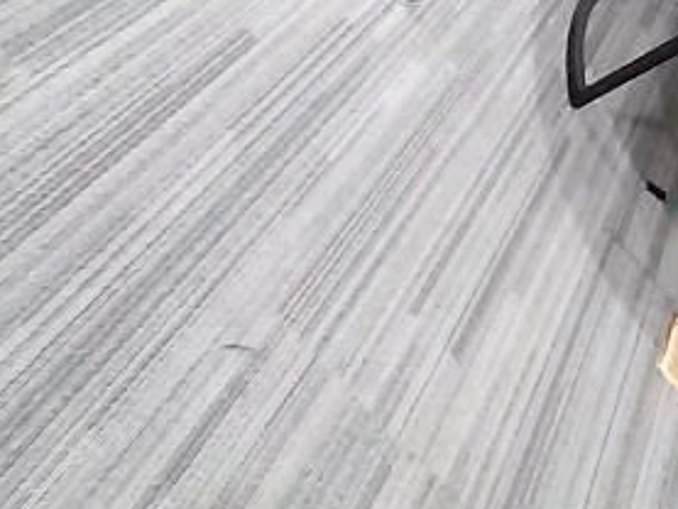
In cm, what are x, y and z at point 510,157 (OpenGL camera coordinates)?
(23.4, 13.2, -98.2)

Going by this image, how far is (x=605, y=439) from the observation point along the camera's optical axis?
901mm

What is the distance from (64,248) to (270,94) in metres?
0.278

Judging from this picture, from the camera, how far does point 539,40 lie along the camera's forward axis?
3.760ft

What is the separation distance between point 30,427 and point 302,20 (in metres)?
0.515

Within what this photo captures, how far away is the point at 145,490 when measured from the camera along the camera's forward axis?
58.8 cm

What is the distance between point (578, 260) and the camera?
990mm

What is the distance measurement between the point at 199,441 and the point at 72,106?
30.1 centimetres

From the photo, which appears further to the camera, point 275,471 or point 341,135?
point 341,135

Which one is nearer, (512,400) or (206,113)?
(206,113)

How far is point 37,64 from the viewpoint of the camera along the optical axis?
2.089ft

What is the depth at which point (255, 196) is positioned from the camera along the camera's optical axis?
72.2cm

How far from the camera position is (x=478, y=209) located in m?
0.907

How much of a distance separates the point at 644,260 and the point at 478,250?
13.85 inches

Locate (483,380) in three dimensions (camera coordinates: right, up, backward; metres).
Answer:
(0.159, -0.135, -0.819)

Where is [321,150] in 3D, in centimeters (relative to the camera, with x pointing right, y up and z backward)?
(-1.8, 11.3, -79.0)

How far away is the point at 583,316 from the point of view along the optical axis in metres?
0.957

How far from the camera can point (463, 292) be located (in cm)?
84.4

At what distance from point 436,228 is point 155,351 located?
0.366m

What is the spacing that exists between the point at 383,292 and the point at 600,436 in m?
0.342
